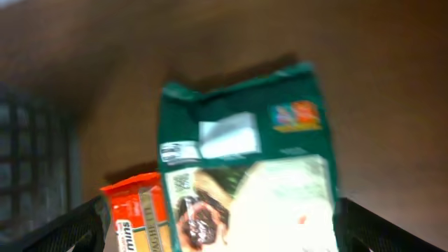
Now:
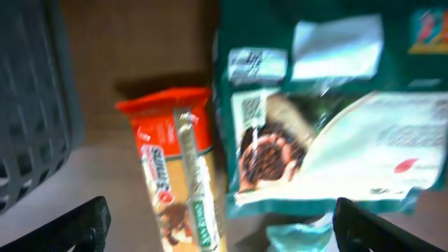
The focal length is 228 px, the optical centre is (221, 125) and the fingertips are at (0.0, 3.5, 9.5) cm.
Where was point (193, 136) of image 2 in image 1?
[153, 209]
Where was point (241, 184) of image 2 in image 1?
[183, 248]
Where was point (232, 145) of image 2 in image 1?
[170, 213]
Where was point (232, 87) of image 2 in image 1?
[165, 168]
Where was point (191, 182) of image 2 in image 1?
[152, 251]
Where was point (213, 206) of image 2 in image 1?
out of view
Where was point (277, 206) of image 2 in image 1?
out of view
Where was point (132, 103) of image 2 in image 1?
[111, 187]
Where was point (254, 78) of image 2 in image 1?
[179, 160]
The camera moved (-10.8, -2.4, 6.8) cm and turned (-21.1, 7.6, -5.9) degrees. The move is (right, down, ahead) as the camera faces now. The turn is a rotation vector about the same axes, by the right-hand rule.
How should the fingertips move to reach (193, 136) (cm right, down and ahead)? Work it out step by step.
In image 1: (153, 209)
Lens distortion: small
Without the rotation = (153, 209) rotated by (21.1, -7.6, 5.9) degrees = (119, 115)
Shift in x = 119 − 193 = -74 px
Pixels from centre = 119 − 221 = -102 px
Depth = (focal length × move right − pixels from centre × move ahead) ÷ shift = (228 × (-10.8) − (-102) × 6.8) ÷ (-74) = (-2462.4 − (-693.6)) ÷ (-74) = -1768.8 ÷ (-74) = 23.9 cm
Right of the camera = (x − centre x) × depth ÷ focal length = (193 − 221) × 23.9 ÷ 228 = -2.9 cm
Down from the camera = (y − centre y) × depth ÷ focal length = (136 − 125) × 23.9 ÷ 228 = 1.2 cm
From the fingertips = (right, down, depth) − fingertips = (-2.9, 1.2, 23.9) − (0.0, 3.5, 9.5) = (-2.9, -2.3, 14.4) cm
Between the fingers? no
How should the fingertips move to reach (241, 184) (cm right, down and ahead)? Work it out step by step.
In image 1: (183, 248)
Lens distortion: small
Without the rotation = (183, 248) rotated by (21.1, -7.6, 5.9) degrees = (149, 151)
Shift in x = 149 − 241 = -92 px
Pixels from centre = 149 − 221 = -72 px
Depth = (focal length × move right − pixels from centre × move ahead) ÷ shift = (228 × (-10.8) − (-72) × 6.8) ÷ (-92) = (-2462.4 − (-489.6)) ÷ (-92) = -1972.8 ÷ (-92) = 21.4 cm
Right of the camera = (x − centre x) × depth ÷ focal length = (241 − 221) × 21.4 ÷ 228 = 1.9 cm
Down from the camera = (y − centre y) × depth ÷ focal length = (184 − 125) × 21.4 ÷ 228 = 5.5 cm
From the fingertips = (right, down, depth) − fingertips = (1.9, 5.5, 21.4) − (0.0, 3.5, 9.5) = (1.9, 2.0, 11.9) cm
Between the fingers? no
